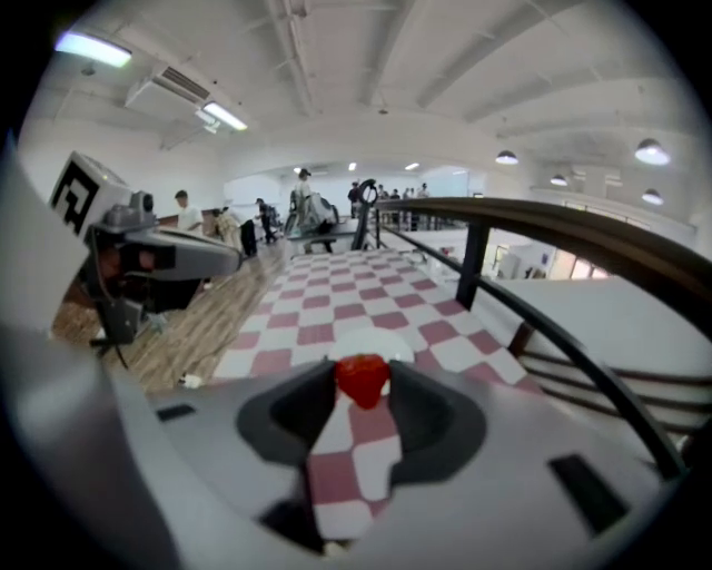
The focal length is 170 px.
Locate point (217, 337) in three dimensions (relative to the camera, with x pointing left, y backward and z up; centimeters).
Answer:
(152.9, -139.5, -61.2)

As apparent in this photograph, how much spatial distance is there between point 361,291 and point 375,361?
42.6cm

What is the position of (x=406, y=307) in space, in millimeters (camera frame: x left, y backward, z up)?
(-121, -433, -73)

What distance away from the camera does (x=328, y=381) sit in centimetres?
9.3

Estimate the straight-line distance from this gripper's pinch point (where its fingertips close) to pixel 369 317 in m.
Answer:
0.303

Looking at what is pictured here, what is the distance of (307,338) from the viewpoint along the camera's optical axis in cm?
34.6

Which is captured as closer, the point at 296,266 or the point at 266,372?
the point at 266,372

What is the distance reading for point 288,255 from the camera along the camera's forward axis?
3.937 m

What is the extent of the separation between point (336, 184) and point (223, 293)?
183.10 inches

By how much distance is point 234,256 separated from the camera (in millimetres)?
135

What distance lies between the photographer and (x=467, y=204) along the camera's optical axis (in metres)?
0.414

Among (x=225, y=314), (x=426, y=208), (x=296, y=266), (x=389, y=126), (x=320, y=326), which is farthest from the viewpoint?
(x=389, y=126)

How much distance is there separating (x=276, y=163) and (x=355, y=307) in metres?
5.074

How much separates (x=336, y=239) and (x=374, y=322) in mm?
1309

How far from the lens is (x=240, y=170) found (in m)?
3.557

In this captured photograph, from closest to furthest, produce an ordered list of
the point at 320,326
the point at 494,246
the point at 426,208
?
the point at 320,326 < the point at 426,208 < the point at 494,246

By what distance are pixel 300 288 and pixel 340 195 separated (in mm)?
5492

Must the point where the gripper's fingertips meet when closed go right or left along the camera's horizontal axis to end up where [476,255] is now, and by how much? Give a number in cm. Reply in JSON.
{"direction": "right", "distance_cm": 35.3}

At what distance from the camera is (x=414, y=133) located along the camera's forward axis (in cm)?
350.3

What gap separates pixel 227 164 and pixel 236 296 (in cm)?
417.7

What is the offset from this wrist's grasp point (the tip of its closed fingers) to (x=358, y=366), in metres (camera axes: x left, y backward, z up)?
(-0.005, 0.006, -0.003)

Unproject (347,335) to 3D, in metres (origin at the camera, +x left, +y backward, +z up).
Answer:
(0.028, -0.337, -0.116)

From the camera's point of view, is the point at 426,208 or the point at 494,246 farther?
the point at 494,246

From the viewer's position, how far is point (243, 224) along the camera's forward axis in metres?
3.552

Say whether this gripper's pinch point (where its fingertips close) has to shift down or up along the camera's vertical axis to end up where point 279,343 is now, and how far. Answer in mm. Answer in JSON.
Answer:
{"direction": "down", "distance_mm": 86}

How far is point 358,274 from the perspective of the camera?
2.136 ft

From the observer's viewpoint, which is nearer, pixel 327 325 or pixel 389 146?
pixel 327 325
